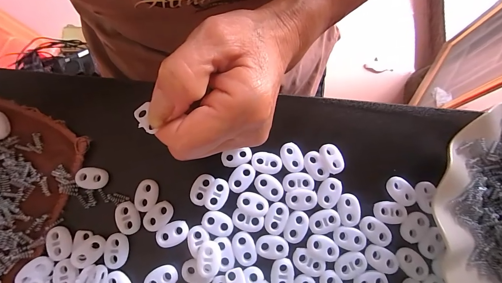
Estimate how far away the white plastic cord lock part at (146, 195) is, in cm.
18.4
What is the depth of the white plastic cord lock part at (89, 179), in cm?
18.6
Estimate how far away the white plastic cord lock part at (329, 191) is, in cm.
18.4
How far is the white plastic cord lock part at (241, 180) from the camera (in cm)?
18.7
